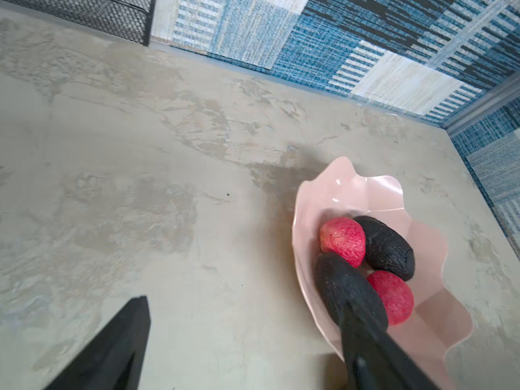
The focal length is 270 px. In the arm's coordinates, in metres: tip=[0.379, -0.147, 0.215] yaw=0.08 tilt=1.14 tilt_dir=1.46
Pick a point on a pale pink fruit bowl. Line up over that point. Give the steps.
Pale pink fruit bowl: pixel (341, 193)
Going straight down, the gripper lands at: (156, 352)
Error right in the picture ≈ 0.224 m
Error up in the picture ≈ 0.180 m
Picture right, in the arm's axes = (cos(yaw), sin(yaw)) = (cos(0.08), sin(0.08)) = (0.997, 0.080)
Picture up, in the arm's axes = (-sin(yaw), cos(yaw)) = (-0.080, 0.997)
Move = error right × picture right + error up × picture up = 0.224 × (0.997, 0.080) + 0.180 × (-0.080, 0.997) = (0.209, 0.197) m
Target = tip + move = (0.379, -0.147) + (0.209, 0.197) = (0.588, 0.050) m
Length of the move = √(0.209² + 0.197²) = 0.287 m
Lined up before the move (within 0.02 m)? 0.287 ≥ 0.02, so no
